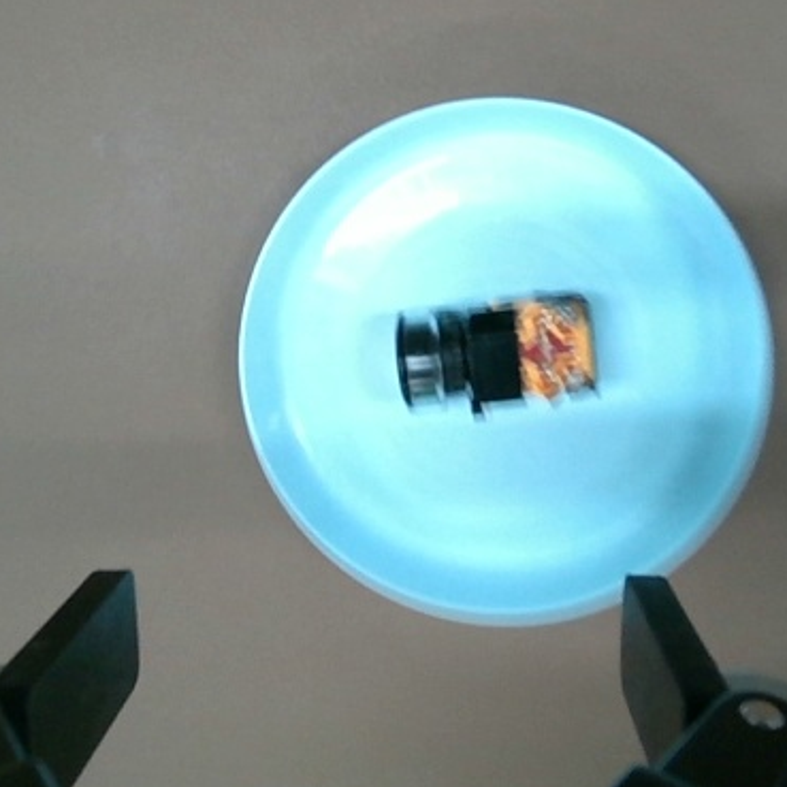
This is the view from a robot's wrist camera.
**Question:** If I wanted my jaws lined up with the plate at x=512, y=512, how far would I slide sideways?
**Answer:** Right: 4.1 cm.

**Question:** Distance the end effector must still advance to draw level with the plate at x=512, y=512?
**Answer:** Approximately 14.5 cm.

